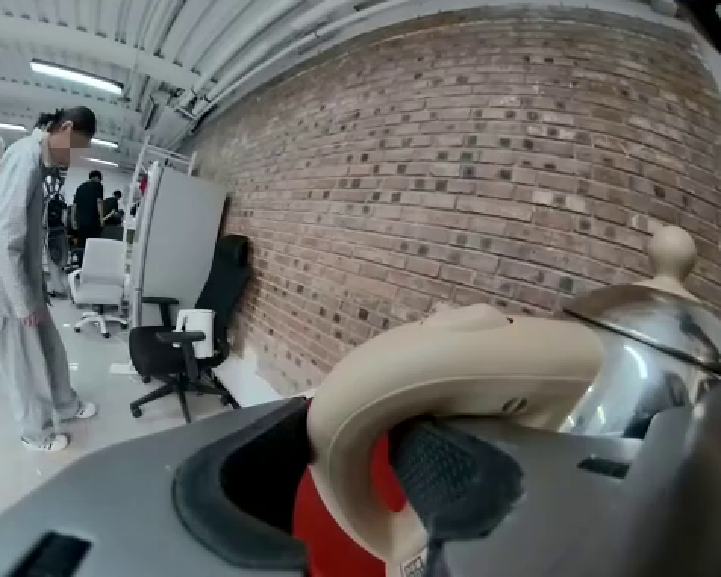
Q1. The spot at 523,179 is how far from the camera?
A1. 59.4 cm

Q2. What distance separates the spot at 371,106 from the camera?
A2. 89.5 cm

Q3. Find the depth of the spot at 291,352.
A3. 112.6 cm

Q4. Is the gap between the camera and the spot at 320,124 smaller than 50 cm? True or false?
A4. False

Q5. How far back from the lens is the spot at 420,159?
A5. 77.7 cm

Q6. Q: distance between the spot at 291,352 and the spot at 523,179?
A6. 121.7 cm

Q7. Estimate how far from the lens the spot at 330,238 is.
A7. 100.0 cm

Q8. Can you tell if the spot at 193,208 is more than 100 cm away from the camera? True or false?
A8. True

